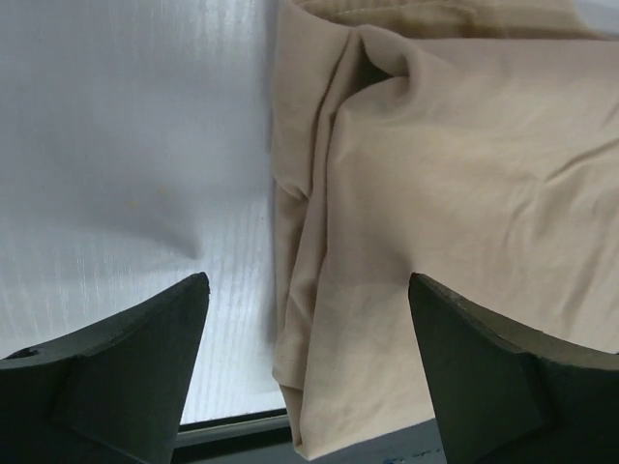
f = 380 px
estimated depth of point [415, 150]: 13.6 cm.
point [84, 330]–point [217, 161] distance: 7.1 cm.
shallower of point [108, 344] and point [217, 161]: Point [108, 344].
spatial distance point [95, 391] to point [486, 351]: 8.2 cm.
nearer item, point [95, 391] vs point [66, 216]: Point [95, 391].
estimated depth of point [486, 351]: 8.3 cm.
